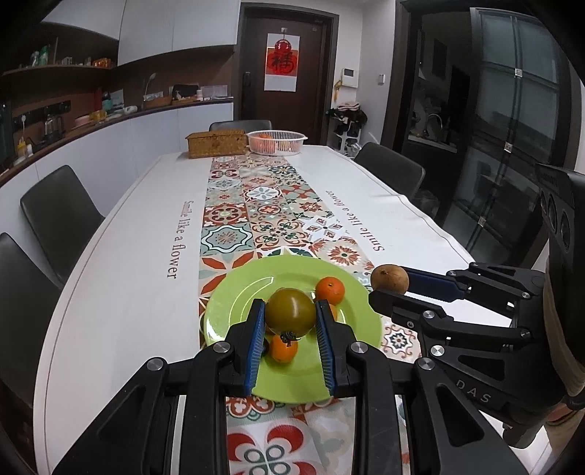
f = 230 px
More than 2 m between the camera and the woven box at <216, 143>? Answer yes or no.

no

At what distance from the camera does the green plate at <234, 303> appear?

0.281 m

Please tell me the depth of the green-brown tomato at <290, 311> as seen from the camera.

0.110 m

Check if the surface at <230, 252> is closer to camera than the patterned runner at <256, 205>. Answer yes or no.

yes

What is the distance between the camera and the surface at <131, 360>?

0.204 m

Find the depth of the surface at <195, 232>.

0.424 m

